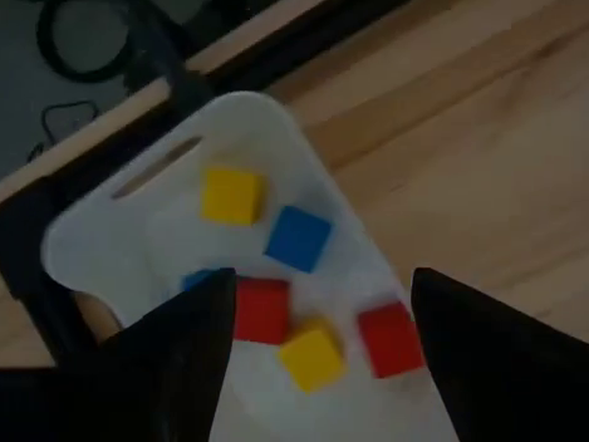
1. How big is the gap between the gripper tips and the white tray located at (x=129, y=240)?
19.8 centimetres
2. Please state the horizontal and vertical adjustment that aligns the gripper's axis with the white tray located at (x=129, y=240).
Left 11.8 centimetres and down 4.9 centimetres
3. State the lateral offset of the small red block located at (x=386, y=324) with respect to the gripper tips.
Right 4.3 centimetres
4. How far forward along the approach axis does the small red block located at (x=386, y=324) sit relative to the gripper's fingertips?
10.2 centimetres
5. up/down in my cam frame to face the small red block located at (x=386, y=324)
Down
